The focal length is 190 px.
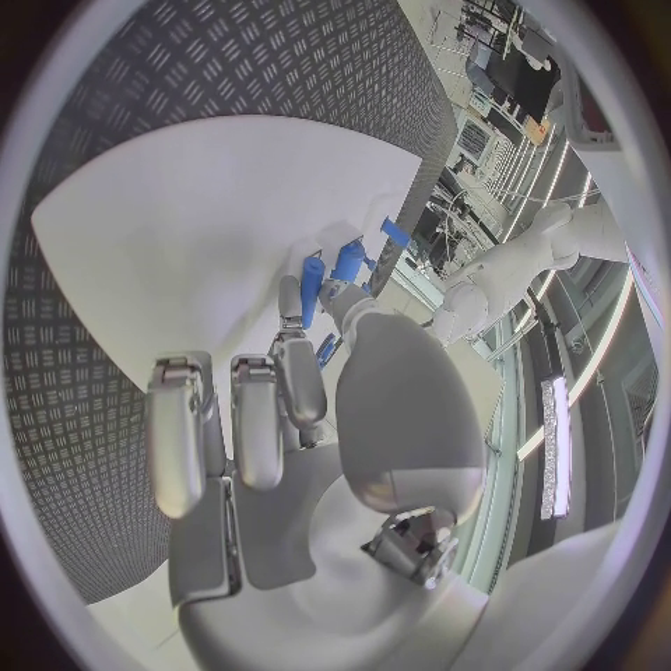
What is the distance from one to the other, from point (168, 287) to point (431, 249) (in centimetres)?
191.1

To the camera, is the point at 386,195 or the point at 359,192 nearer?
the point at 359,192

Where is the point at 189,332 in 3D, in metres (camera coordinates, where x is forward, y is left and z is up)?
(0.086, 0.076, 0.001)

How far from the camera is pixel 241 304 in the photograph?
0.112 m

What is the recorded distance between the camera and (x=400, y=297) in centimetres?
114.7

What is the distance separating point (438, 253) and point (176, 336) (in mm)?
1927

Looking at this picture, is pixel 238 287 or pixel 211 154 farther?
pixel 238 287

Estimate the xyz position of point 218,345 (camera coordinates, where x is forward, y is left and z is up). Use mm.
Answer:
(115, 74, -6)

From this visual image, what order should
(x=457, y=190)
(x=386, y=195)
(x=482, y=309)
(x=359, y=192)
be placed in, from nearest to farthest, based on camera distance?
(x=359, y=192) < (x=386, y=195) < (x=482, y=309) < (x=457, y=190)

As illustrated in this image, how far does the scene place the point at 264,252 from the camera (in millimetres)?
105

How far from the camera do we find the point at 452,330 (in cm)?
31.5

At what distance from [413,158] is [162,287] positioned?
308 millimetres

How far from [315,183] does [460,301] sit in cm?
32.2

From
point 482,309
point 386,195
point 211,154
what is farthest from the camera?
point 482,309

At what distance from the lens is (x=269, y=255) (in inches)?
4.30

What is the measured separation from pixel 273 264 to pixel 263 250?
1.5 centimetres

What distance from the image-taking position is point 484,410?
0.978 m

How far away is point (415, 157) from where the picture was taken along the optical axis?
21.7cm

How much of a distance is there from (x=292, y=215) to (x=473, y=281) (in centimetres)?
36.3

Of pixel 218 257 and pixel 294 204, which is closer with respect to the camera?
pixel 218 257

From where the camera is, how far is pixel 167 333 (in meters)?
0.073

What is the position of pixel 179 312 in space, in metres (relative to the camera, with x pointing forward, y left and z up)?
(0.075, 0.073, 0.009)

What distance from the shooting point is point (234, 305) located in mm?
107
